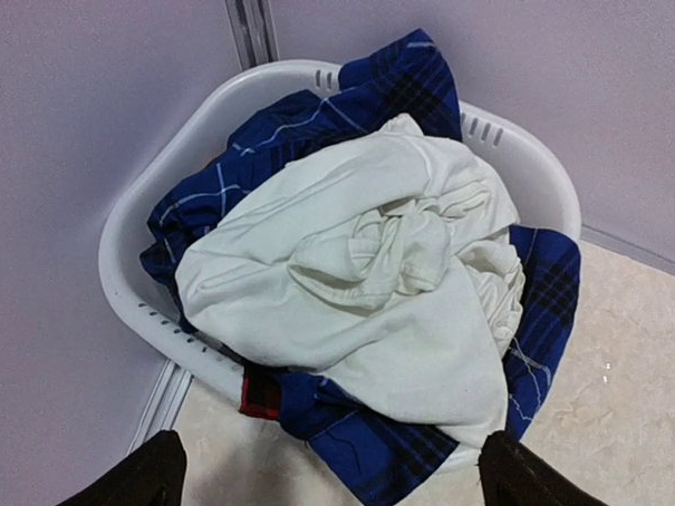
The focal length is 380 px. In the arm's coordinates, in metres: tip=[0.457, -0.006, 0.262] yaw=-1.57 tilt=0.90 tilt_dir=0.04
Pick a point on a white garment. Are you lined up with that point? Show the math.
White garment: at (364, 270)
Going straight down, the gripper lands at: (339, 449)
Error right in the image ~ 0.013 m
Error up in the image ~ 0.094 m
Image right, in the arm's axes = (cos(yaw), sin(yaw)) = (cos(-1.57), sin(-1.57)) = (0.001, -1.000)
Image up, in the arm's axes = (-sin(yaw), cos(yaw)) = (1.000, 0.001)
Move = error right * image right + error up * image up = 0.013 * (0.001, -1.000) + 0.094 * (1.000, 0.001) = (0.094, -0.013) m
Target = tip + move = (0.457, -0.006) + (0.094, -0.013) = (0.551, -0.019) m
Length of the move = sqrt(0.094**2 + (-0.013)**2) = 0.095 m
Lined up (within 0.02 m)? 0.095 >= 0.02, so no
